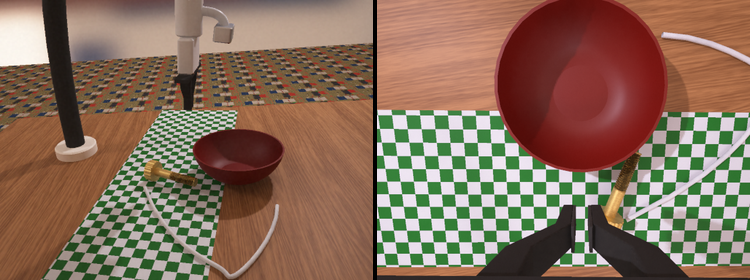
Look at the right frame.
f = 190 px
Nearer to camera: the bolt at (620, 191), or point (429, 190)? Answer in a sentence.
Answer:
Checking the bolt at (620, 191) against point (429, 190), the one with less depth is the bolt at (620, 191).
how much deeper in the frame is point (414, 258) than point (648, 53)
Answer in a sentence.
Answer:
The distance from the camera to point (414, 258) exceeds that to point (648, 53) by 10.2 cm.
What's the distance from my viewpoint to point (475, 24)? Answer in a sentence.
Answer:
The z-distance from the camera to point (475, 24) is 23.5 cm.
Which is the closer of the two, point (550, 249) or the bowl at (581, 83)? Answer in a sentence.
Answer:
Of the two, point (550, 249) and the bowl at (581, 83), the one nearest the camera is point (550, 249).
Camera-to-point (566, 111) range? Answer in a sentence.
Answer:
From the look of it, point (566, 111) is 23.5 cm from the camera.
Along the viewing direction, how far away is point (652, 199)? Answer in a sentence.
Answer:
Seen from the camera, point (652, 199) lies at a depth of 24.6 cm.
